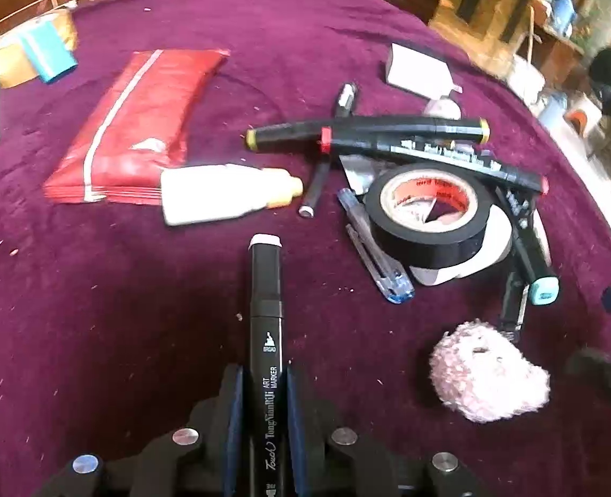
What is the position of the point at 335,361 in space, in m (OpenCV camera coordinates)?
(0.014, 0.049, 0.140)

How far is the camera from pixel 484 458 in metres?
0.126

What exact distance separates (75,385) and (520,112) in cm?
46.4

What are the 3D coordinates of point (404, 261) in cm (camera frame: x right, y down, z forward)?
(4.5, 0.5, 14.4)

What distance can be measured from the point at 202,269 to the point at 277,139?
8.9 centimetres

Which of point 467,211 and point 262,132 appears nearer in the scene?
point 467,211

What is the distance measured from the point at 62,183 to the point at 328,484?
19.0cm

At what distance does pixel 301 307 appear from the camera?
0.150 m

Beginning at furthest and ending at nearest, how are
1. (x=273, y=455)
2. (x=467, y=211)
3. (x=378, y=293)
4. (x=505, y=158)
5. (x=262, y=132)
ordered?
1. (x=505, y=158)
2. (x=262, y=132)
3. (x=378, y=293)
4. (x=467, y=211)
5. (x=273, y=455)

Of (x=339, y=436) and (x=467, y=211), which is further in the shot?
(x=467, y=211)

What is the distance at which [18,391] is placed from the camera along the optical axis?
0.331 feet

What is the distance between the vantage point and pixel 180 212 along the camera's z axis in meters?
0.146

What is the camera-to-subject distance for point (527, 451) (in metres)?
0.130

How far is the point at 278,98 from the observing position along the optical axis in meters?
0.229

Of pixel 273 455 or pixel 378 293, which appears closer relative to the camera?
pixel 273 455

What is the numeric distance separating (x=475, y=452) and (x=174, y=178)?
0.200m

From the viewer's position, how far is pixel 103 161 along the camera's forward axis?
0.149m

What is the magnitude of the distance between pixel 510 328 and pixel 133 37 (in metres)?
0.409

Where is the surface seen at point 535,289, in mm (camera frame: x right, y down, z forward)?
(110, 15, 128)

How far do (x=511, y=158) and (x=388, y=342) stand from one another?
22.6 cm

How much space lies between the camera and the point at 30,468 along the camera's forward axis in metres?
0.084

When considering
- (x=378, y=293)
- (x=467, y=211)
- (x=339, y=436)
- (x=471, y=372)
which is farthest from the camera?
(x=378, y=293)

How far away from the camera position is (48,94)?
208 mm
